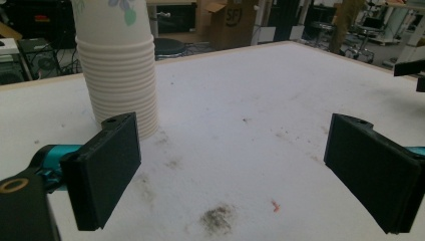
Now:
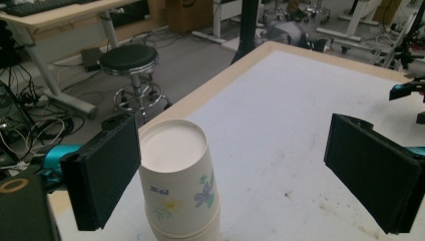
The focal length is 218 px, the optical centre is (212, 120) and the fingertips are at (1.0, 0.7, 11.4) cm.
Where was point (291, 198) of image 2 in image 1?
[248, 123]
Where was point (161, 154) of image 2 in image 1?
out of view
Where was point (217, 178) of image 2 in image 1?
[180, 96]
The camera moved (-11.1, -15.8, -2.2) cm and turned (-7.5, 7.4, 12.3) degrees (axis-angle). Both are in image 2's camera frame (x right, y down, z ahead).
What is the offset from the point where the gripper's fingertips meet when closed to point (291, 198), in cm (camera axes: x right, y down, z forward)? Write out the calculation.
Match in image 1: (248, 123)
Lens distortion: small
Corrected for the turn = (248, 123) rotated by (7.5, -7.4, -12.3) degrees = (217, 90)
Shift in y = 90 - 198 = -108 px
Pixels from centre = 90 - 120 = -30 px
Depth = (focal length * move down - pixels from centre * move ahead) / shift = (218 * (-15.8) - (-30) * (-2.2)) / (-108) = (-3444.4 - 66) / (-108) = -3510.4 / (-108) = 32.5 cm
Right of the camera = (x - centre x) * depth / focal length = (291 - 212) * 32.5 / 218 = 11.8 cm
Down from the camera = (y - centre y) * depth / focal length = (198 - 120) * 32.5 / 218 = 11.6 cm
Offset = (right, down, depth) - fingertips = (11.8, 11.6, 32.5) - (1.0, 0.7, 11.4) = (10.8, 10.9, 21.1) cm
Between the fingers? no
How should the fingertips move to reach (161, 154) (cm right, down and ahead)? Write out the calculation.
Match in image 1: out of view, so can't triangulate
Depth: about 15.6 cm
Right of the camera = (x - centre x) * depth / focal length = (161 - 212) * 15.6 / 218 = -3.6 cm
Down from the camera = (y - centre y) * depth / focal length = (154 - 120) * 15.6 / 218 = 2.4 cm
Offset = (right, down, depth) - fingertips = (-3.6, 2.4, 15.6) - (1.0, 0.7, 11.4) = (-4.6, 1.7, 4.2) cm
Between the fingers? no
